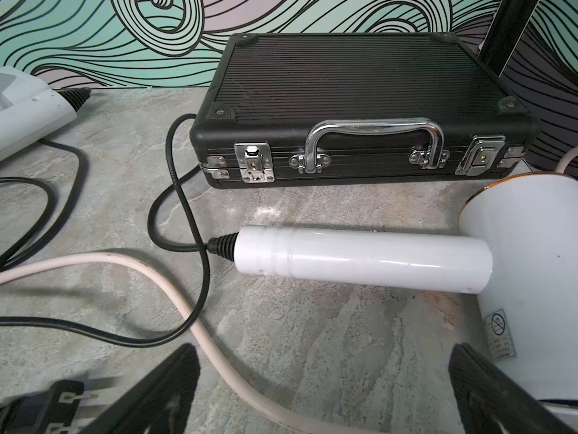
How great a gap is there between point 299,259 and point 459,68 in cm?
26.3

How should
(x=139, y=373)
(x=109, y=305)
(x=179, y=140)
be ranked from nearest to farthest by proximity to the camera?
(x=139, y=373) < (x=109, y=305) < (x=179, y=140)

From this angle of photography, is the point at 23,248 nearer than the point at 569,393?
No

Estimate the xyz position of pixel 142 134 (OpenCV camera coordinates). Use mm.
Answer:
(-168, -90, 319)

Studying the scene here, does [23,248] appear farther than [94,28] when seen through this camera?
No

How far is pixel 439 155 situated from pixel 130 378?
0.265 metres

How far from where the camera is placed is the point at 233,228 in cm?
22.8

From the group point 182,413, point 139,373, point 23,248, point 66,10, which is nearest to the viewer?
point 182,413

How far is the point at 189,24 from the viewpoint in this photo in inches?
14.59

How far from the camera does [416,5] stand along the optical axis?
1.082ft

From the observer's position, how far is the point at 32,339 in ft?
0.617

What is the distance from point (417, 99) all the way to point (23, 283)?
345 millimetres

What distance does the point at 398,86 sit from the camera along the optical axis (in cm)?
23.5

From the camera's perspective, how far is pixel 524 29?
0.968 feet

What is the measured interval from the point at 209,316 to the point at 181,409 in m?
0.096

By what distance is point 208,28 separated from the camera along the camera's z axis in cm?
37.1

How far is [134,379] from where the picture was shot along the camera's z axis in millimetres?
168

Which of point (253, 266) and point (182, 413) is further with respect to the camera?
point (253, 266)

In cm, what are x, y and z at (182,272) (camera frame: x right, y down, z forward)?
(-8.0, 4.0, 20.7)

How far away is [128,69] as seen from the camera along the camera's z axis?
416 mm

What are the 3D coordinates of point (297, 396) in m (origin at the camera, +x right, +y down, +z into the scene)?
(0.006, 0.099, 0.152)

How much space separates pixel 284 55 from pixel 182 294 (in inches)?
9.86

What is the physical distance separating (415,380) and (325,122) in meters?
0.174
